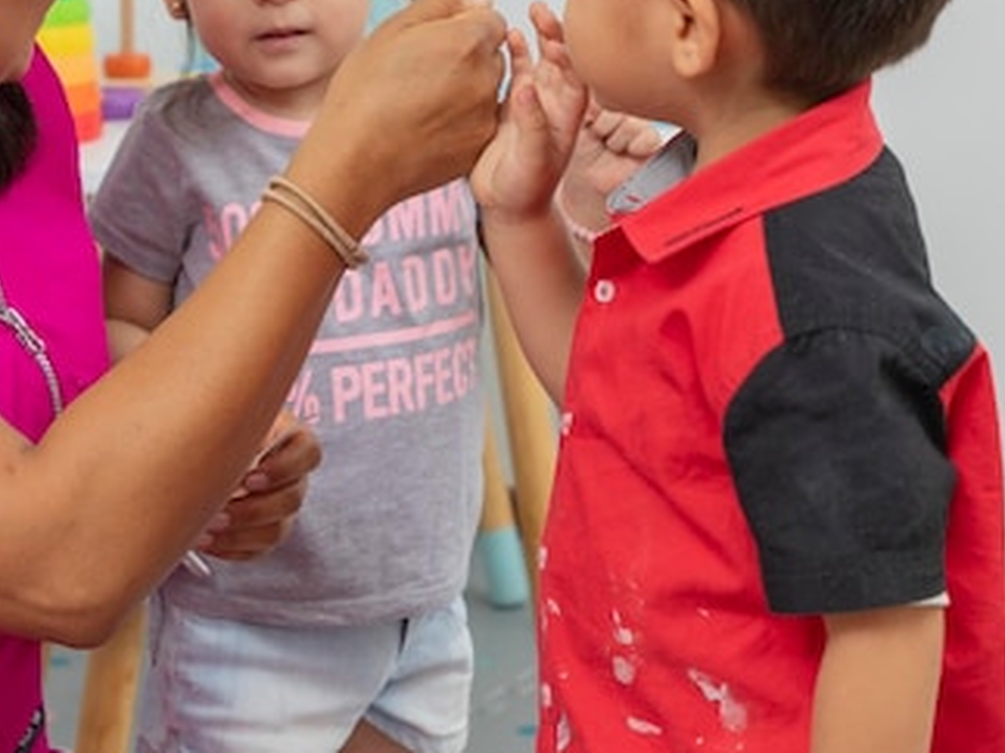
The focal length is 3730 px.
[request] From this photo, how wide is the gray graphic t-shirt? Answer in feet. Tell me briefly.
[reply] 0.9 feet, roughly.
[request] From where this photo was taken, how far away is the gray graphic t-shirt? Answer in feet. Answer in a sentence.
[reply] The camera is 6.0 feet from the gray graphic t-shirt.
